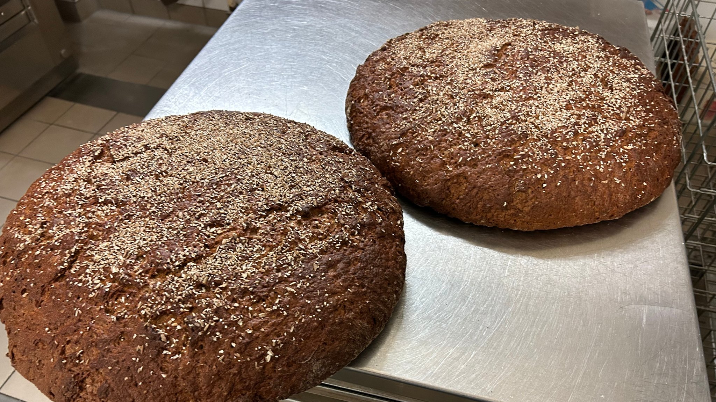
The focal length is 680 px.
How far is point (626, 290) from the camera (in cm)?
69.6
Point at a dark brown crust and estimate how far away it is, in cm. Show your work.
Location: (460, 104)
Edges: (349, 99), (678, 150)
Size in the image = sqrt((678 - 349)^2 + (150 - 99)^2) = 333 px
Actual size: about 36.0 cm
Distance from the camera = focal length * actual size / size in the image = 680 * 36.0 / 333 = 73.5 cm
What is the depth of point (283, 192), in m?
0.675
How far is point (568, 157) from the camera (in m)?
0.707
